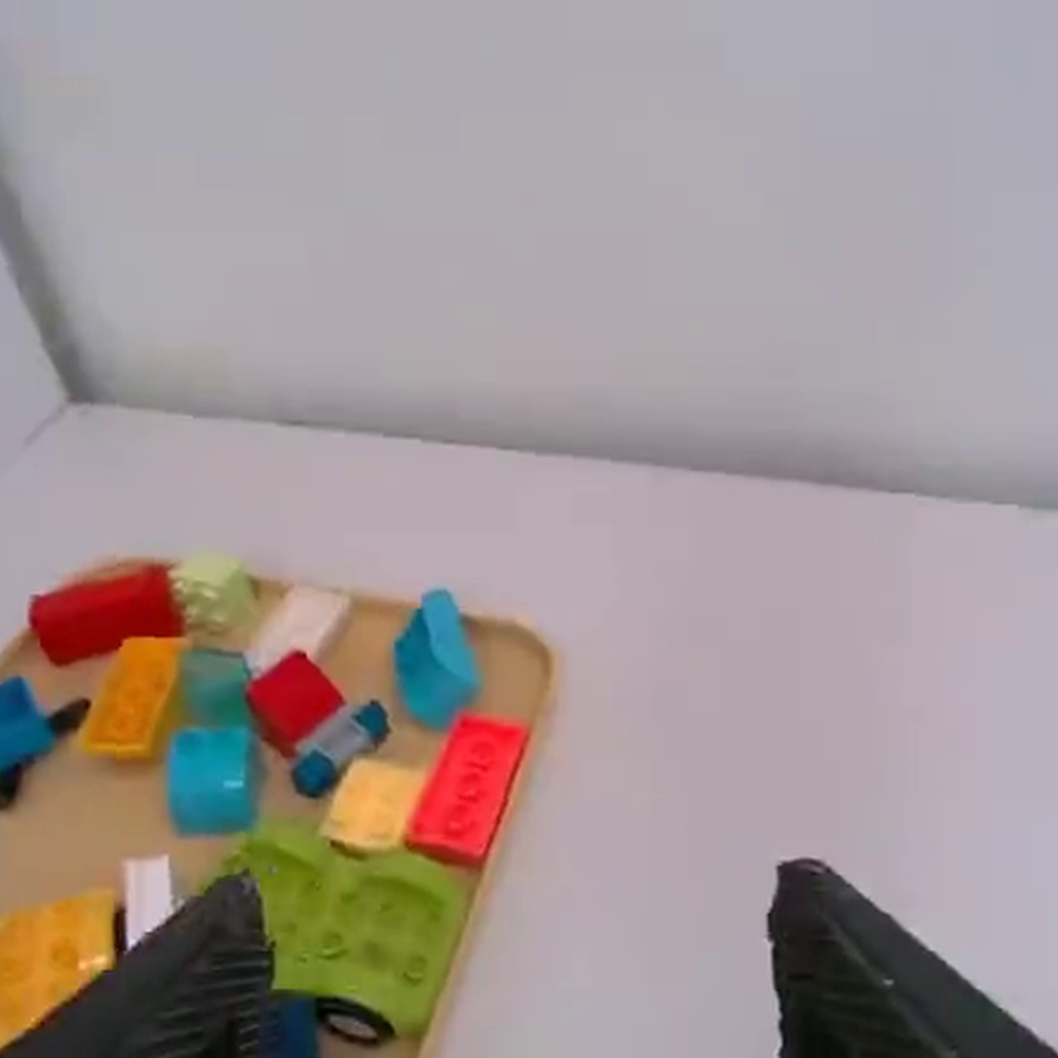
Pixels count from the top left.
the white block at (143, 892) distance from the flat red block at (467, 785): 0.127 m.
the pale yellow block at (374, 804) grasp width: 0.032 m.
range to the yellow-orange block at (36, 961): 0.317 m.
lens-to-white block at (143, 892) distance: 0.318 m.
